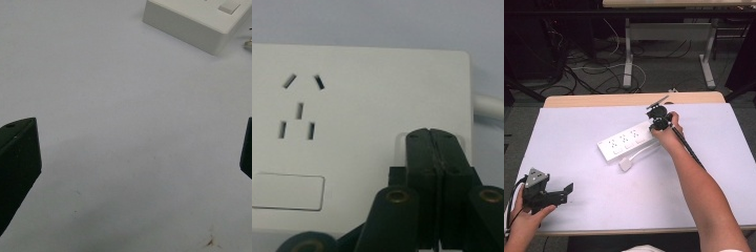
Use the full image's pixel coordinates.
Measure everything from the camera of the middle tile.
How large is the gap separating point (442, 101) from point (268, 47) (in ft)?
0.289

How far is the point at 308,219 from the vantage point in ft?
0.370

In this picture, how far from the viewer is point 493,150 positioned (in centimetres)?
13.6

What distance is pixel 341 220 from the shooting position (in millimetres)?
111

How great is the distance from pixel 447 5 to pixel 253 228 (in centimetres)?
15.6

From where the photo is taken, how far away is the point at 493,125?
0.461 feet

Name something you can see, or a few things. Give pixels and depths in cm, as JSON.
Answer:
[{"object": "white power strip", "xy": [326, 117], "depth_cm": 12.6}]

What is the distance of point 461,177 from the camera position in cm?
7.3

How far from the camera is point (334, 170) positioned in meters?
0.118

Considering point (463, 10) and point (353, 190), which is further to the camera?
point (463, 10)

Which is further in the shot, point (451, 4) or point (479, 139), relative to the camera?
point (451, 4)

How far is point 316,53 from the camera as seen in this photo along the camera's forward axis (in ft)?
0.449

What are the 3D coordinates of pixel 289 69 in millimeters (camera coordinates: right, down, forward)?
(-41, -27, 136)

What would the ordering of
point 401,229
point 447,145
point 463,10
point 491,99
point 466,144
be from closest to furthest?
point 401,229, point 447,145, point 466,144, point 491,99, point 463,10

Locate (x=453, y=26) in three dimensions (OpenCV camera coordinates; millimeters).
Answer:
(45, -59, 163)

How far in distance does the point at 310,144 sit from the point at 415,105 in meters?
0.049

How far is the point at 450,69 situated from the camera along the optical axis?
0.127 m

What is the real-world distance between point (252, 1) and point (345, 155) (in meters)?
0.128
